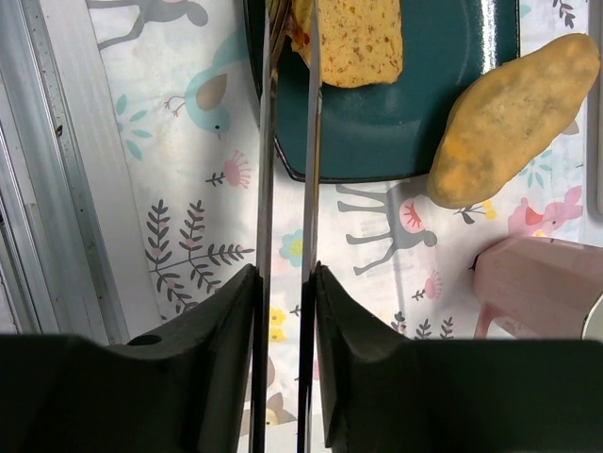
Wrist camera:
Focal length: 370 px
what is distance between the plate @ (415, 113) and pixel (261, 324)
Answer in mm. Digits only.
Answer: 187
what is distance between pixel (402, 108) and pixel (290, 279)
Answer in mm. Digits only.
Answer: 144
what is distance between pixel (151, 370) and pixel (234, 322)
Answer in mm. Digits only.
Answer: 54
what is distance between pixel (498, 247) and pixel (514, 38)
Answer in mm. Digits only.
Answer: 150
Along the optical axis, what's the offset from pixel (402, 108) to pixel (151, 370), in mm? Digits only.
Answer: -203
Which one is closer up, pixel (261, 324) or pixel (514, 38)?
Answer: pixel (261, 324)
